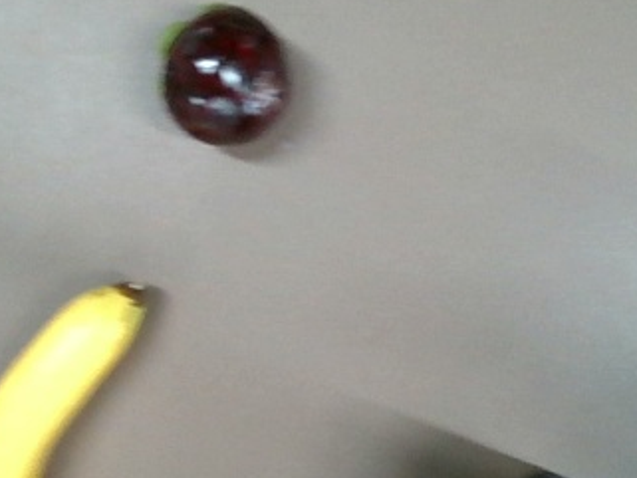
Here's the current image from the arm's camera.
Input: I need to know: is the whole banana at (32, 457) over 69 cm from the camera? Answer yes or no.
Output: no
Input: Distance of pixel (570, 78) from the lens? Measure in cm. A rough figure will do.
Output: 38 cm, roughly.
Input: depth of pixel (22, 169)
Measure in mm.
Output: Depth: 385 mm.
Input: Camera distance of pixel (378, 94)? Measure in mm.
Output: Maybe 380 mm.
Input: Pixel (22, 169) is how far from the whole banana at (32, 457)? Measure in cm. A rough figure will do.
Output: They're about 14 cm apart.
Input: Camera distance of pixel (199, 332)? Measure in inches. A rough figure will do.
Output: I'd estimate 15 in.
